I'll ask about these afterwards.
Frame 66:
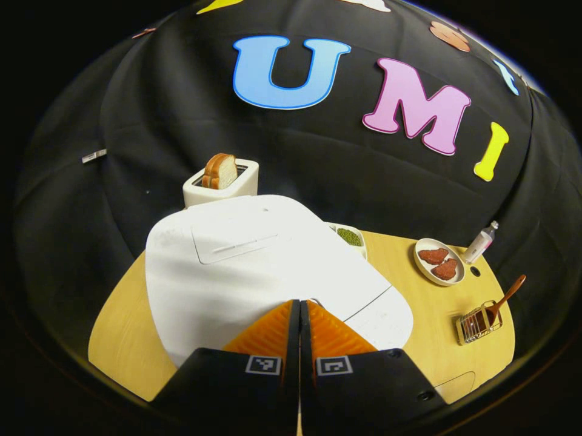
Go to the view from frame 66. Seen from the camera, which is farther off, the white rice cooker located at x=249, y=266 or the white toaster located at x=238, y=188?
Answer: The white toaster
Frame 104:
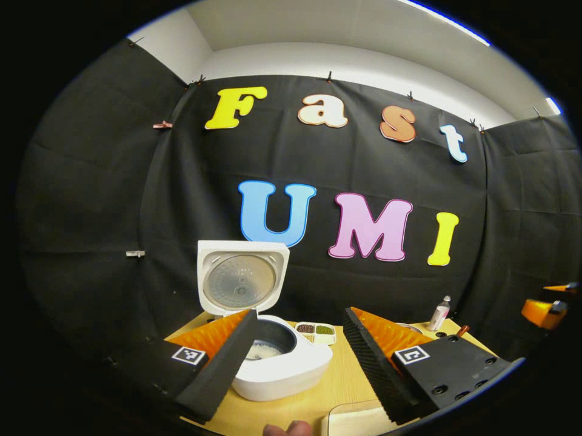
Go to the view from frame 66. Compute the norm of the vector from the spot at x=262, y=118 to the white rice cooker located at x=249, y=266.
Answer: Approximately 46.1 cm
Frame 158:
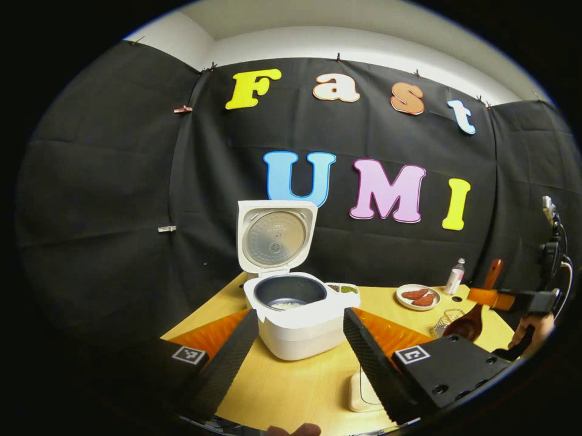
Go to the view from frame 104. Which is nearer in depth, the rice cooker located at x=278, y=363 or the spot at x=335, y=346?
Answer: The rice cooker located at x=278, y=363
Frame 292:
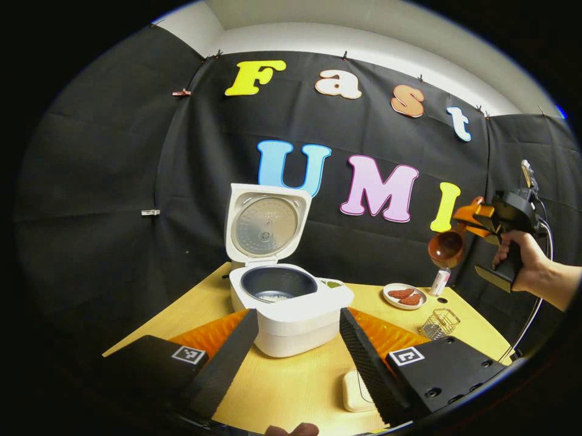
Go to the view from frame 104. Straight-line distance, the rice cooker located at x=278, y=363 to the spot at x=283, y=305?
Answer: Approximately 52.0 cm
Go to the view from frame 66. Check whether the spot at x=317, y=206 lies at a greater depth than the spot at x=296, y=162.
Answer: Yes
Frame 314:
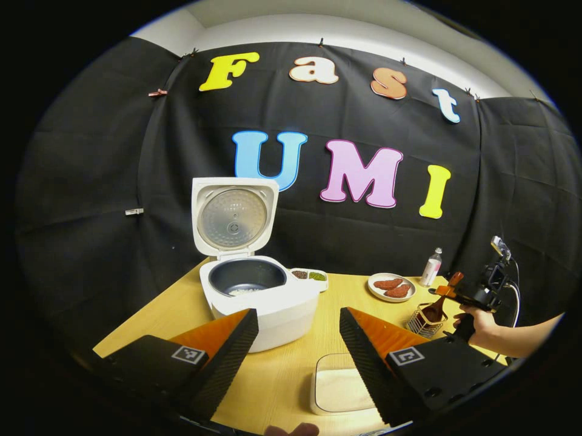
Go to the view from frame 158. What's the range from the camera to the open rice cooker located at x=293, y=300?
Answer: Approximately 59.5 cm
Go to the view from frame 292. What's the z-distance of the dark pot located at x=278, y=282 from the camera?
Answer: Approximately 57.7 cm
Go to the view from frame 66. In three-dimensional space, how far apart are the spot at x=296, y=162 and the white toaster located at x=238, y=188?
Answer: Approximately 24.0 cm
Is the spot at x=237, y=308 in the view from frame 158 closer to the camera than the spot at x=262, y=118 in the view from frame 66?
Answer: No
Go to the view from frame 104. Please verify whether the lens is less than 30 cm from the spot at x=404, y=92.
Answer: No
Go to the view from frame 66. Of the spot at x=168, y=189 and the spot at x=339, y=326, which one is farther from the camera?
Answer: The spot at x=168, y=189
